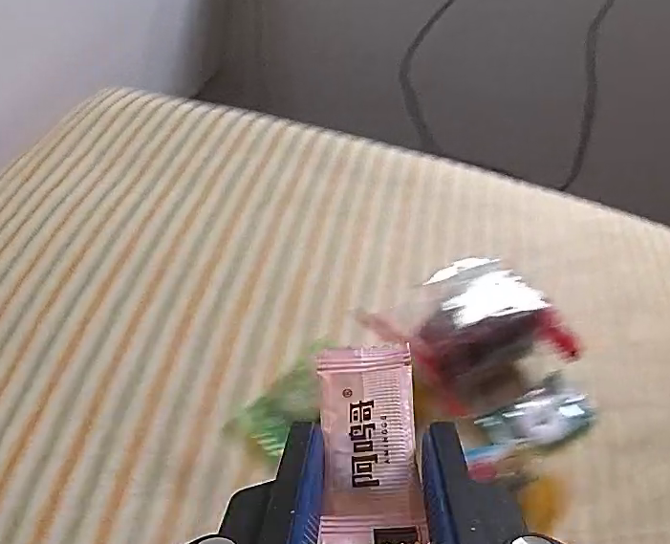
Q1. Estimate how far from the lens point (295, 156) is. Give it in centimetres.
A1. 30.3 centimeters

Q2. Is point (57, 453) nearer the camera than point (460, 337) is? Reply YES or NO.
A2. YES

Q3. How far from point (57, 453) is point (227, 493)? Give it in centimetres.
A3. 5.9 centimeters

